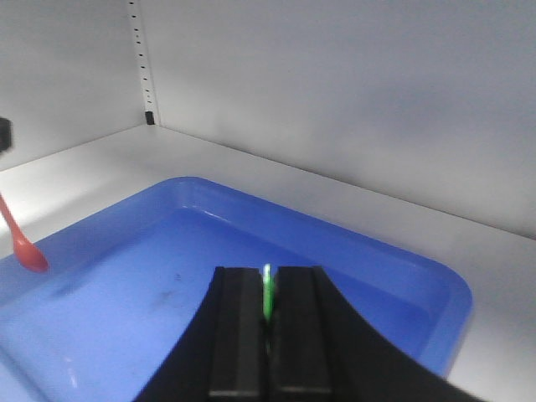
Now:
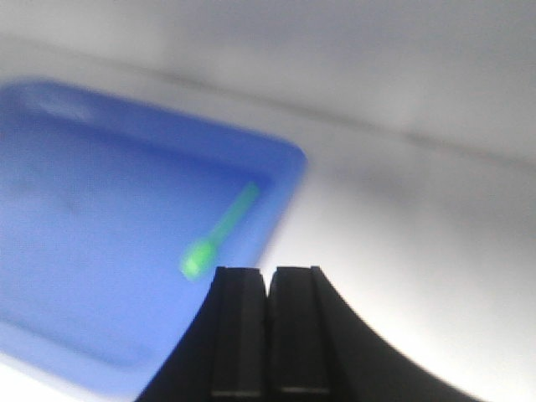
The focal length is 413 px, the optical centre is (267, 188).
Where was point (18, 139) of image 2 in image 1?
[167, 238]
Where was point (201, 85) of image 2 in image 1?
[345, 179]
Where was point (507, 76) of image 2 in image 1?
out of view
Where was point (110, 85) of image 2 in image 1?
[255, 178]
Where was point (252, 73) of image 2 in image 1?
[404, 170]
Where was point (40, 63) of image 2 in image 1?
[197, 154]
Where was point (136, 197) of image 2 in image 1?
hidden
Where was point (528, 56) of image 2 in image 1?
out of view
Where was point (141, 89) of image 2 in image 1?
[284, 183]
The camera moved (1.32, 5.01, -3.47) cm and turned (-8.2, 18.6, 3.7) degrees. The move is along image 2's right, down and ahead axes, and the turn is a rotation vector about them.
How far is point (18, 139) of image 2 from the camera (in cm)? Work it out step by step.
Match in image 1: (167, 238)
Lens distortion: small
Without the rotation = (167, 238) rotated by (8.2, -18.6, -3.7) degrees = (11, 193)
Disparity in y = 193 - 139 = 54 px
Pixels from centre = 193 - 188 = 5 px
Depth = (focal length * move down - pixels from centre * move ahead) / disparity = (413 * 5.01 - 5 * (-3.47)) / 54 = (2069.13 - (-17.35)) / 54 = 2086.48 / 54 = 38.6 cm
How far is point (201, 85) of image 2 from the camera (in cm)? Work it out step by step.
Match in image 1: (345, 179)
Lens distortion: small
Without the rotation = (345, 179) rotated by (8.2, -18.6, -3.7) degrees = (207, 118)
Disparity in y = 118 - 85 = 33 px
Pixels from centre = 118 - 188 = -70 px
Depth = (focal length * move down - pixels from centre * move ahead) / disparity = (413 * 5.01 - (-70) * (-3.47)) / 33 = (2069.13 - 242.9) / 33 = 1826.23 / 33 = 55.3 cm
